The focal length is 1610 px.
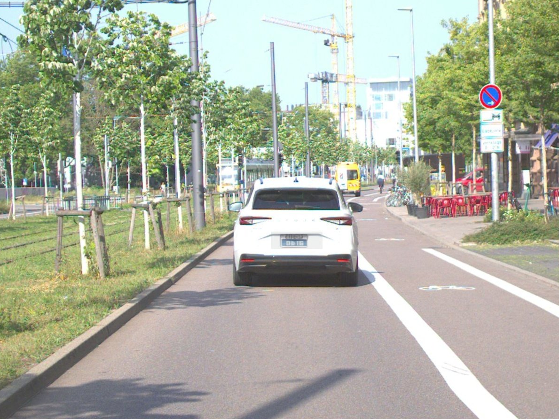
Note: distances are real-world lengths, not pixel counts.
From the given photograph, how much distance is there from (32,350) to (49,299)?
562cm

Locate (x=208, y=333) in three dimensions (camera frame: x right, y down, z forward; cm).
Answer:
(-69, 119, 1560)

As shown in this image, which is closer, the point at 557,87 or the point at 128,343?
the point at 128,343

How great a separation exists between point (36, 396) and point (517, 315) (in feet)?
24.4

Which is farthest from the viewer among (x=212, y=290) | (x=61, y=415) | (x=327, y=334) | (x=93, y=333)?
(x=212, y=290)

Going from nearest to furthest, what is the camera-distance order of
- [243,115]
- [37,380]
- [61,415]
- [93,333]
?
1. [61,415]
2. [37,380]
3. [93,333]
4. [243,115]

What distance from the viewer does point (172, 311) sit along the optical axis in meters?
17.9

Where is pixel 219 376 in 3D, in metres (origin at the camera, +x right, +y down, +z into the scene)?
(-0.46, 1.27, 12.26)

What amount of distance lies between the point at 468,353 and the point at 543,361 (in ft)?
2.51

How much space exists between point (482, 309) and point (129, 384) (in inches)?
275

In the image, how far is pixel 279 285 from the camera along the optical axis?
21720 mm

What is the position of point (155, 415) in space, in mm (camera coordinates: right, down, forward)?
(-793, 1307, 10301)

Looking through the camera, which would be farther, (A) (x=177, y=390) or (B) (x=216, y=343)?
(B) (x=216, y=343)

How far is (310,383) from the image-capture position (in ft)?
39.0

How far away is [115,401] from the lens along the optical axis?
11075 mm

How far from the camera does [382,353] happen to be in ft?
45.1

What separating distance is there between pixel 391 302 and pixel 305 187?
3.85 metres

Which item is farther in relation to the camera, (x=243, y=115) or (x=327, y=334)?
(x=243, y=115)

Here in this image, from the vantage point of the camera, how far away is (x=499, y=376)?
12239mm

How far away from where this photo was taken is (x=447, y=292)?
20386mm

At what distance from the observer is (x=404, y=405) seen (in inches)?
426

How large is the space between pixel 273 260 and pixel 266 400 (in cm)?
1147

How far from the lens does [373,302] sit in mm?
18702
